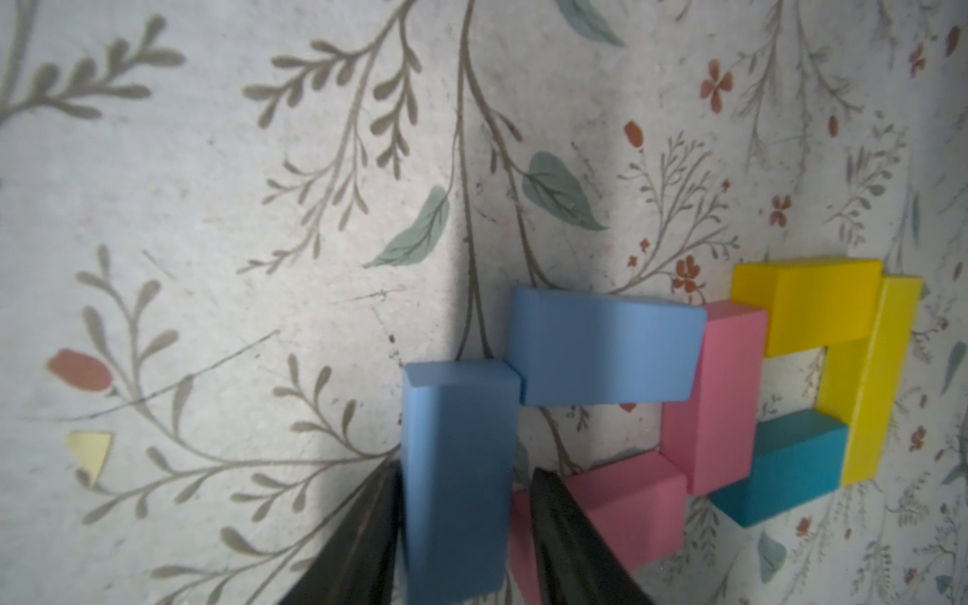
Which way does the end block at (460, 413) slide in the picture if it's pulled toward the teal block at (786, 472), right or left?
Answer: right
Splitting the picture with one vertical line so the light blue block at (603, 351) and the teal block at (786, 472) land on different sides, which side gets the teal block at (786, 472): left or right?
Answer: right
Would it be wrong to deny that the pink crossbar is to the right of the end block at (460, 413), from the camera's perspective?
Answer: yes
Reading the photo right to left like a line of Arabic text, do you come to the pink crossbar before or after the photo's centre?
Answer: before
